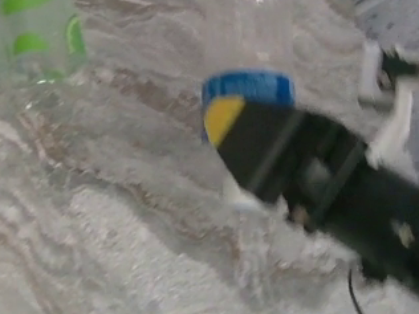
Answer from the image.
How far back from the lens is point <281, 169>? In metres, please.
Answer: 0.298
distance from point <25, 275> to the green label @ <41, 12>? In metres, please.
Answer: 0.175
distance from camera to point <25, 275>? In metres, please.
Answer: 0.338
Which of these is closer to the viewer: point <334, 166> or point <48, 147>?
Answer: point <334, 166>
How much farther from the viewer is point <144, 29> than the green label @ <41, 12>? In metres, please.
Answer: 0.144
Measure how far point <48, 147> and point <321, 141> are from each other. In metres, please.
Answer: 0.197
